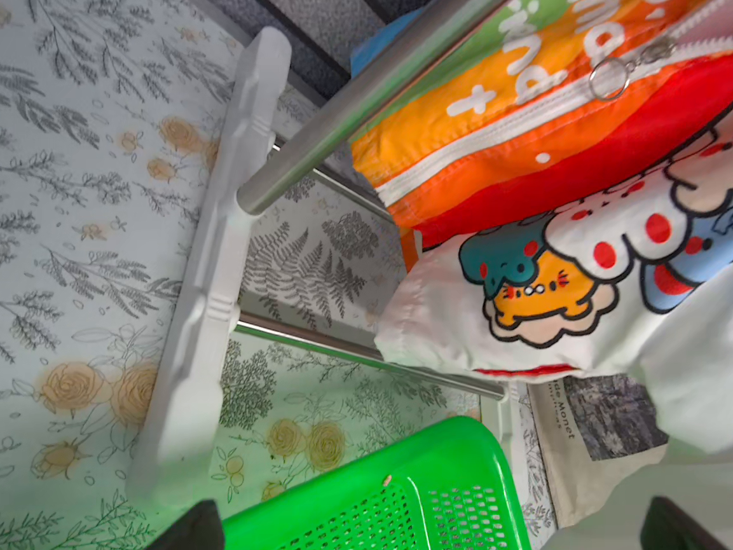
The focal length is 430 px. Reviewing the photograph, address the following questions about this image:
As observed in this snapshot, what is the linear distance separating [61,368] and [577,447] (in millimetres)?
554

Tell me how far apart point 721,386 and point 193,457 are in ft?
0.965

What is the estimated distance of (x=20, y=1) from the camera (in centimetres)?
34.1

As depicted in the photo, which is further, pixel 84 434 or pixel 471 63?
pixel 84 434

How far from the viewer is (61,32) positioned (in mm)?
352

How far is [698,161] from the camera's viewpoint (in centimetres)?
18.8

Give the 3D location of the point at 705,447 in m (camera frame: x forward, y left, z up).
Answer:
(0.194, -0.171, -0.082)

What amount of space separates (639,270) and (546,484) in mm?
486

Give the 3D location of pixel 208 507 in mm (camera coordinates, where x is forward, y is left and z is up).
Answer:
(98, 33, -47)

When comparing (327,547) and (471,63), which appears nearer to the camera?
(471,63)

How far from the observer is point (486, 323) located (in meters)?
0.250

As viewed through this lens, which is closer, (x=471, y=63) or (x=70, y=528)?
(x=471, y=63)

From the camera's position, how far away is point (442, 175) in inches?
10.55

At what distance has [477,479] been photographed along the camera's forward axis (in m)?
0.385

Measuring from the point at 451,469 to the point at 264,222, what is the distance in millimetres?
277

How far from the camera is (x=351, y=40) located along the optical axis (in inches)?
18.87

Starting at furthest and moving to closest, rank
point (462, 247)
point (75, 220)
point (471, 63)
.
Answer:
point (75, 220) → point (462, 247) → point (471, 63)

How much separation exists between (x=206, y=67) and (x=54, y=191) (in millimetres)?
175

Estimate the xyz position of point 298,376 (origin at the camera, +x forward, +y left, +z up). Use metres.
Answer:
(0.391, 0.056, -0.084)

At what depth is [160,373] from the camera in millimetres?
313

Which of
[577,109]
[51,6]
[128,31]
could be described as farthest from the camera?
[128,31]

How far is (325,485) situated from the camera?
0.274m

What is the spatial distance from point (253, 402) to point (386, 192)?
19.3 cm
